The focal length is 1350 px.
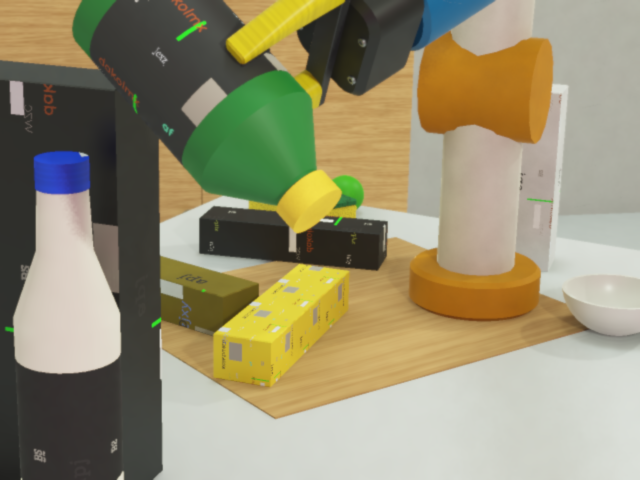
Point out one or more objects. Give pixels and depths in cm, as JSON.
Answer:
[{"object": "bottle", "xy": [211, 101], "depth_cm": 63.0}]

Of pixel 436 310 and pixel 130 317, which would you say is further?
pixel 436 310

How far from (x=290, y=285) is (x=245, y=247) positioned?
191 millimetres

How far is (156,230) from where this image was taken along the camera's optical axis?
834 millimetres

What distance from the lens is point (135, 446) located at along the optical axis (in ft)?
2.769

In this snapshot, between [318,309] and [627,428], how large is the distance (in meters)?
0.272

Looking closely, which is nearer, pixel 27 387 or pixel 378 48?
pixel 378 48

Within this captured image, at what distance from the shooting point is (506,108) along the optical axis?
43.88 inches

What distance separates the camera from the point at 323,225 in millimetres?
1301

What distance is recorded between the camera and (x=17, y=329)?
0.756 metres

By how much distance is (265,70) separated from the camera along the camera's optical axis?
2.101 feet

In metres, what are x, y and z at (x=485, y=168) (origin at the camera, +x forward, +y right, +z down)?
(1.147, 0.141, -0.061)

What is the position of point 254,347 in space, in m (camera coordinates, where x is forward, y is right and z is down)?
(1.014, -0.049, 0.081)

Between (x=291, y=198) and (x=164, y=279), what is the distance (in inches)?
20.39

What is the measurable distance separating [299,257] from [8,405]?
0.496 m

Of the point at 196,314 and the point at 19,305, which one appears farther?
the point at 196,314

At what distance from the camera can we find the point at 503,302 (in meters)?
1.160

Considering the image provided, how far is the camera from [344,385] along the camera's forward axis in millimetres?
1026
